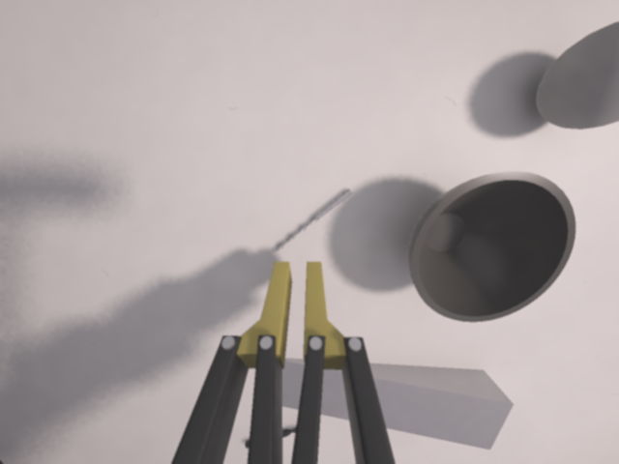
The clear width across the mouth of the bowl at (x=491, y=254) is 7 cm.
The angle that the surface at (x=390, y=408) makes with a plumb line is 82 degrees.
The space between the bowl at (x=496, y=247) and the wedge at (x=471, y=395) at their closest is 8 cm.
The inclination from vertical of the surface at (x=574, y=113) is 13 degrees.
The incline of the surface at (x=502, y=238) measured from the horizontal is 53 degrees.
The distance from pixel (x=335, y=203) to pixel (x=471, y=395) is 17 cm.
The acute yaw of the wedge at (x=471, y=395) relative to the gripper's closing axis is 6 degrees.
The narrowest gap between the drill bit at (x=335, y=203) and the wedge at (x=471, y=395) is 9 cm.
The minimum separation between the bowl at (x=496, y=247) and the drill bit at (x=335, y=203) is 4 cm.
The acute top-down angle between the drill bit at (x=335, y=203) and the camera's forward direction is 54 degrees.
